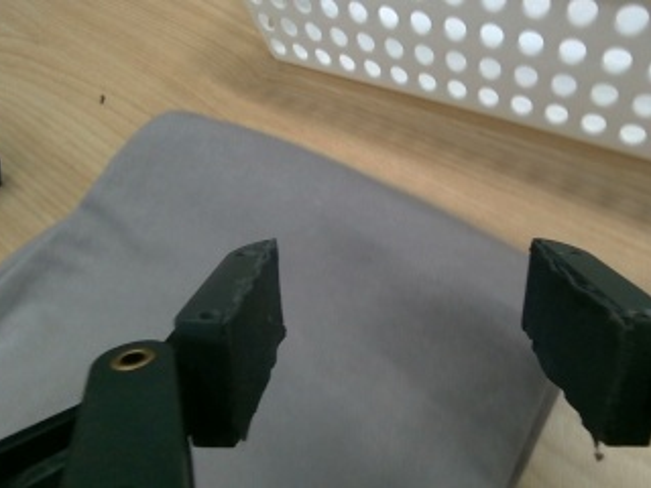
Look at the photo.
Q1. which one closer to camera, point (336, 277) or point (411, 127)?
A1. point (336, 277)

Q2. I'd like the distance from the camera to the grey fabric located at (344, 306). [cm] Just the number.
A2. 16.5

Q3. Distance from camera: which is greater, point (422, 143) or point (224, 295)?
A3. point (422, 143)

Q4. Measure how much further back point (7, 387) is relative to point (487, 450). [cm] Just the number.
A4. 4.9

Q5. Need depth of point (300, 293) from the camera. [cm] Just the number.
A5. 17.0

